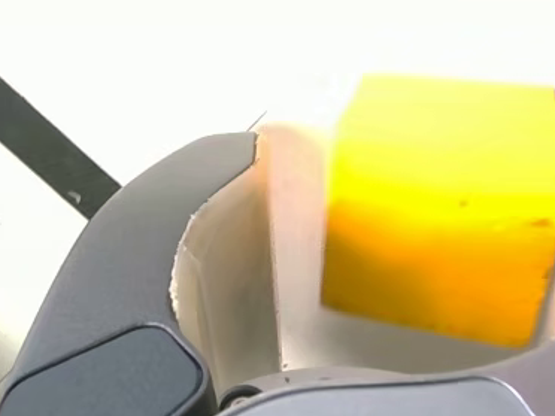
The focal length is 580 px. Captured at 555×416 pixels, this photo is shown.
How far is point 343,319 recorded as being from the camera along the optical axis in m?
0.170

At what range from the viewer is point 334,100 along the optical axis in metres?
0.139

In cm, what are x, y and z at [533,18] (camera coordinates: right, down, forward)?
(5.3, -3.9, 11.9)

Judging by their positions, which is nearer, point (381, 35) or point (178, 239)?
point (178, 239)

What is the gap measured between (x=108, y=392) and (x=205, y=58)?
0.097 m

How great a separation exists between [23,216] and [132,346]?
134mm

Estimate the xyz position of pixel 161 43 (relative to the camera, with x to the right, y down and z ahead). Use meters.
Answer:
(-0.029, -0.041, 0.145)

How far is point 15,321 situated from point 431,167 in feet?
0.576

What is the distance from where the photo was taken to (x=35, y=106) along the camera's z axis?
0.165m

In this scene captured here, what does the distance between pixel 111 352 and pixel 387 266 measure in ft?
0.176

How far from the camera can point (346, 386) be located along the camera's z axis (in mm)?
61

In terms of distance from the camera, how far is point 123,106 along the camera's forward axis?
157 mm

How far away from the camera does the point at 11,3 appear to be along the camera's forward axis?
0.151 metres

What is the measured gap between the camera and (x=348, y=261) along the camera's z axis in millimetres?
108

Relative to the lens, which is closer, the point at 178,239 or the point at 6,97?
the point at 178,239

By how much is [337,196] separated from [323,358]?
89mm

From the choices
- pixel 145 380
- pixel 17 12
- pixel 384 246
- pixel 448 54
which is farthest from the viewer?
pixel 17 12

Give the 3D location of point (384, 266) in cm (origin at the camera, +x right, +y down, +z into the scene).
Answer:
(1.9, 1.0, 10.6)

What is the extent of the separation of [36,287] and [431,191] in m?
0.154

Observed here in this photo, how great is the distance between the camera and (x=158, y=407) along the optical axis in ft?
0.209

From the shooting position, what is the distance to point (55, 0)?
0.481 ft

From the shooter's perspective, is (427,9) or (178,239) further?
(427,9)

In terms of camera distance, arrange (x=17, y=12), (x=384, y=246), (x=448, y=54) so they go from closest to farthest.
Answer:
(x=384, y=246) < (x=448, y=54) < (x=17, y=12)
